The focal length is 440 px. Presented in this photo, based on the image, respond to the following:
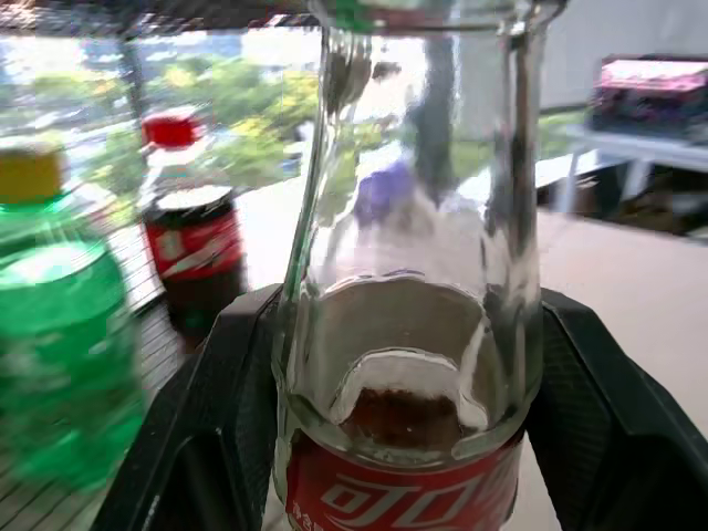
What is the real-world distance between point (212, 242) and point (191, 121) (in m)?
0.071

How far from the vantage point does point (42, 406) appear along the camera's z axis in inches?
6.89

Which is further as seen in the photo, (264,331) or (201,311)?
(201,311)

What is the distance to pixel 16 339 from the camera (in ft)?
0.521

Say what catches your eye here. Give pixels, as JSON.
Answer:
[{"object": "glass bottle", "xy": [409, 332]}]

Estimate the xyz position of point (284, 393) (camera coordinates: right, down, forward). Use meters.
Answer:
(-0.011, 0.021, 0.072)

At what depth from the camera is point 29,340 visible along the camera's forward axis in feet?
0.525

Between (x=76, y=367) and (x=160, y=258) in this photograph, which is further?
(x=160, y=258)

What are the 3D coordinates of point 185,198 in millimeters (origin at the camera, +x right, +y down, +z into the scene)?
(-93, -38, 243)

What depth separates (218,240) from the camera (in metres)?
0.252

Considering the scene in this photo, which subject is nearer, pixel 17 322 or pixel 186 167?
pixel 17 322

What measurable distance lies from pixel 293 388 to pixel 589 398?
0.044 metres

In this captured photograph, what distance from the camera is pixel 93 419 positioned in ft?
0.605

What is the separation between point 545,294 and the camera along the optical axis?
0.077 metres

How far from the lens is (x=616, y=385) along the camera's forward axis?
0.061 meters

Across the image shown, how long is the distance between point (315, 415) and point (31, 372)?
15.2 centimetres

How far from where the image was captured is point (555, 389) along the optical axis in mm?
69

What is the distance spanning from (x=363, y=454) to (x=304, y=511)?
1.9 cm
